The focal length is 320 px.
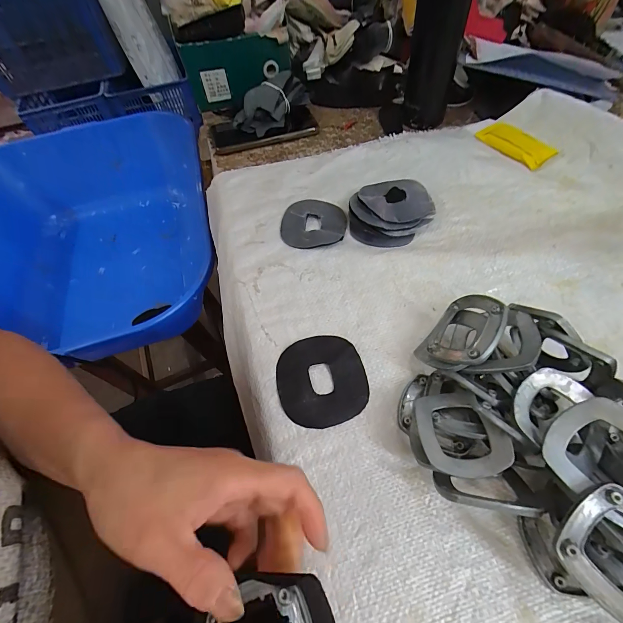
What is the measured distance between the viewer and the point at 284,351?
0.981 feet

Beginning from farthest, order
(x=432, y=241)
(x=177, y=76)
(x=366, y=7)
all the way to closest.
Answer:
(x=177, y=76) → (x=366, y=7) → (x=432, y=241)

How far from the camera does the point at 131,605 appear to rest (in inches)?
10.17

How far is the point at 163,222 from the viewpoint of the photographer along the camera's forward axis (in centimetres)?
79.5

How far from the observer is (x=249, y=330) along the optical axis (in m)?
0.320

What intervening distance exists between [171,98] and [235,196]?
5.078 feet

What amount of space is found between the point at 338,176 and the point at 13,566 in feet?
1.558

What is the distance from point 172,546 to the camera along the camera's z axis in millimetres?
153

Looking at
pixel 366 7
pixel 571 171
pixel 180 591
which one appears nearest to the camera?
pixel 180 591

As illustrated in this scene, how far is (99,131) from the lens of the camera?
0.739 meters

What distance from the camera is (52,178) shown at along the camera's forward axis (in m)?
0.761

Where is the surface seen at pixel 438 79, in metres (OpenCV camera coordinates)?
(0.186, -0.338, 0.469)

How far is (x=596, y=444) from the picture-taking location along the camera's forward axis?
21.4 centimetres

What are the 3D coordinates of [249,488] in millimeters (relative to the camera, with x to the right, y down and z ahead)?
(-34, 96, 175)

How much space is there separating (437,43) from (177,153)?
0.586m

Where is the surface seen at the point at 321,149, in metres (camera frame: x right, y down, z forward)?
(0.015, -0.248, 0.492)

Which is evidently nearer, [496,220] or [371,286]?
[371,286]

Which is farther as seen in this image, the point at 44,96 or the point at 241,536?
the point at 44,96

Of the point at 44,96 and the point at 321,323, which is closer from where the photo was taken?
the point at 321,323

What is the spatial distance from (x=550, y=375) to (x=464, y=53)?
0.496 meters

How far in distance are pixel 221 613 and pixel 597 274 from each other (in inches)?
15.99

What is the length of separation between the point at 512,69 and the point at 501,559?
0.596 meters

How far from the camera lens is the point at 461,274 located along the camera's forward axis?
13.12 inches
